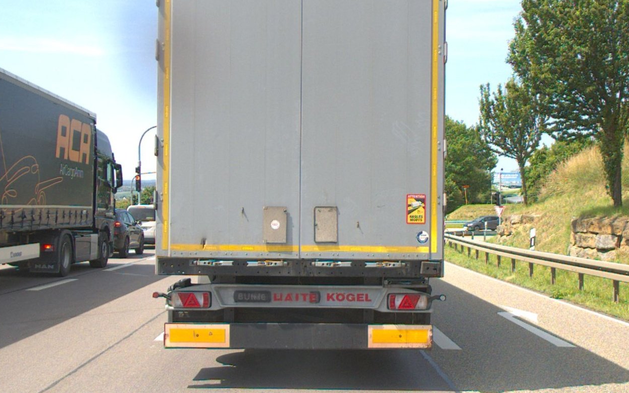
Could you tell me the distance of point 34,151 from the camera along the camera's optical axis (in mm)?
16638

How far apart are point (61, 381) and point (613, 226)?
715 inches

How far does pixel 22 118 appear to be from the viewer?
15935 mm

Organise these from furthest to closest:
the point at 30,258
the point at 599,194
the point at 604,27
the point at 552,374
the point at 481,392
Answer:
1. the point at 599,194
2. the point at 604,27
3. the point at 30,258
4. the point at 552,374
5. the point at 481,392

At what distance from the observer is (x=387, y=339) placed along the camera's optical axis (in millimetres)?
7185

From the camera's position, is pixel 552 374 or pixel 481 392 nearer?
pixel 481 392

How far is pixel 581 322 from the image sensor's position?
12535 mm

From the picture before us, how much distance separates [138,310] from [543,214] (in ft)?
72.7

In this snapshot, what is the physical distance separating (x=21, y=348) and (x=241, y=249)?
369 cm

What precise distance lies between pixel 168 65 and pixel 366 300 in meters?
2.62

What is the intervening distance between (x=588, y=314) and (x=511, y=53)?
1113cm

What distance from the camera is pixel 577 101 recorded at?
22880 mm

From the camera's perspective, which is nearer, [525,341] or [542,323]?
[525,341]

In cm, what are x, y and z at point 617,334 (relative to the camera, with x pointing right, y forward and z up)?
(419, 1124, -181)

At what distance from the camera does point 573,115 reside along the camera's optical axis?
22.5 meters

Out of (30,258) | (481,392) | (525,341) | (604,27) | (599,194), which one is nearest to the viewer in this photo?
(481,392)

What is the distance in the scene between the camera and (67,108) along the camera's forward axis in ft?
62.5

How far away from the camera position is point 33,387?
7112 millimetres

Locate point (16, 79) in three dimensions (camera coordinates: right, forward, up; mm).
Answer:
(-5732, 15689, 2145)

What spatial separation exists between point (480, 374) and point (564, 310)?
6800mm

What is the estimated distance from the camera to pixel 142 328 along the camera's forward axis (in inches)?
429

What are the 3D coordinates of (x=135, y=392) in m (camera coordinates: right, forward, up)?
(-1.55, 7.02, -1.62)

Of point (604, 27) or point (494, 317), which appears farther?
point (604, 27)
